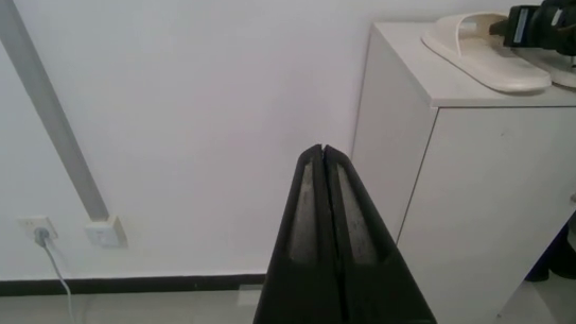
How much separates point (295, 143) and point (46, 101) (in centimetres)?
47.8

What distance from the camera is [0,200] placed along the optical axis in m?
0.814

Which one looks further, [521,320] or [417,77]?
[521,320]

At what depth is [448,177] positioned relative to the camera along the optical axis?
0.413 metres

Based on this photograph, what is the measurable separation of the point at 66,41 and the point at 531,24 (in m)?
0.690

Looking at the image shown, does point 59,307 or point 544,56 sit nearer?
point 544,56

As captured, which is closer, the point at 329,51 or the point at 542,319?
the point at 329,51

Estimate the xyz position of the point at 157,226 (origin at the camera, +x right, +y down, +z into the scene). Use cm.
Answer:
(-33.2, 16.6, 88.4)

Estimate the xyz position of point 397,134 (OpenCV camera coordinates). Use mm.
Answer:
(151, -38, 477)

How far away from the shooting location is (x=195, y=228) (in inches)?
35.14

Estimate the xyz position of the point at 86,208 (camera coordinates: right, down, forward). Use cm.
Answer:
(-46.5, 10.8, 80.3)

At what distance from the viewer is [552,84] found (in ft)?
1.283

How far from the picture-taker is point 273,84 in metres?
0.660

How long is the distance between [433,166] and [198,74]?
44.3 cm

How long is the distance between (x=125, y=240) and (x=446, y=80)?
85.2 cm

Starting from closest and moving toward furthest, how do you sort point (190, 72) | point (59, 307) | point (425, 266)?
point (425, 266)
point (190, 72)
point (59, 307)

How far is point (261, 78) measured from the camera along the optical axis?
2.134 ft

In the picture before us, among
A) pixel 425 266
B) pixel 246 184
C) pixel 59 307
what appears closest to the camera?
pixel 425 266

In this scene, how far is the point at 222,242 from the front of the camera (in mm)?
933

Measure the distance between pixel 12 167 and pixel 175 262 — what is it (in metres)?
0.449

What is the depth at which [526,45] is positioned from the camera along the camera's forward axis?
1.325ft

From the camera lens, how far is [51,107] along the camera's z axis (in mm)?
660

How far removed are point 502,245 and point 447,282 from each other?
0.345 ft
